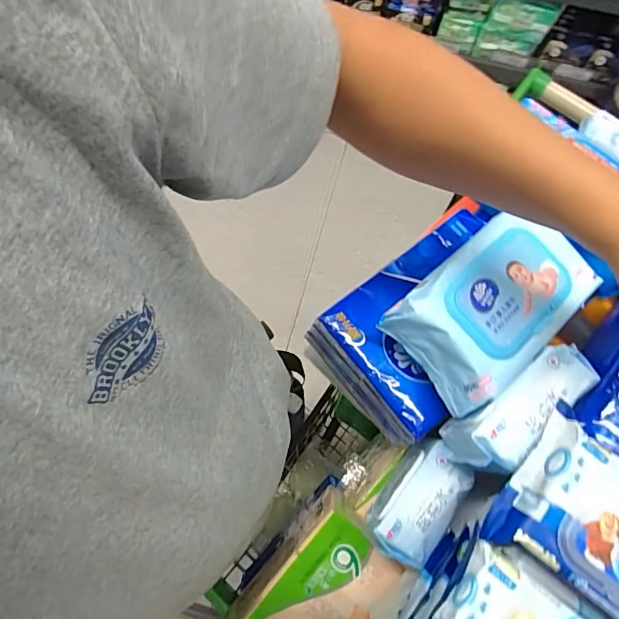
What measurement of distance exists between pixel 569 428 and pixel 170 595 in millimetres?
313

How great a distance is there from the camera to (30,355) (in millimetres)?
168

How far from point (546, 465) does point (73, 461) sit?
316mm

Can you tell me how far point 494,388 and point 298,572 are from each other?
0.325m

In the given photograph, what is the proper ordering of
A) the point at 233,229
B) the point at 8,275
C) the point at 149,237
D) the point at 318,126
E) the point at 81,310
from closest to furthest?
the point at 8,275, the point at 81,310, the point at 149,237, the point at 318,126, the point at 233,229

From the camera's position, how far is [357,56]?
276 millimetres

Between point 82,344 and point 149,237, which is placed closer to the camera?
point 82,344

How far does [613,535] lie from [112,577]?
0.328 m

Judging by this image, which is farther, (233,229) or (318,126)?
(233,229)

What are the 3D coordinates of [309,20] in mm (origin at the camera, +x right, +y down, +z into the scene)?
(0, -153, 237)

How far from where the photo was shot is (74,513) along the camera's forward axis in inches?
8.71

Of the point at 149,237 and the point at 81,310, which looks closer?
the point at 81,310

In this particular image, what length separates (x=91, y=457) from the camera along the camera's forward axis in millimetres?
202

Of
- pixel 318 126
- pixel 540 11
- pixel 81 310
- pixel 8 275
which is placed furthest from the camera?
pixel 540 11

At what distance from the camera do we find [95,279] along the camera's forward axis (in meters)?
0.181

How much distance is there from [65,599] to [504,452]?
303 mm

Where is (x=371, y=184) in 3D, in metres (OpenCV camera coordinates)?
(0.216, -0.434, 1.548)

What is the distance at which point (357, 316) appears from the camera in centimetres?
43.7

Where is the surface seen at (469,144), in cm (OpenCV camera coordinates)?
(9.8, -10.2, 27.4)

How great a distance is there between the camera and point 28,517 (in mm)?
200

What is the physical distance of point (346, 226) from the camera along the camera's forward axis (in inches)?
61.98

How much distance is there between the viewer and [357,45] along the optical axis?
0.275 meters

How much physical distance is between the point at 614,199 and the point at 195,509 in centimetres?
31.7
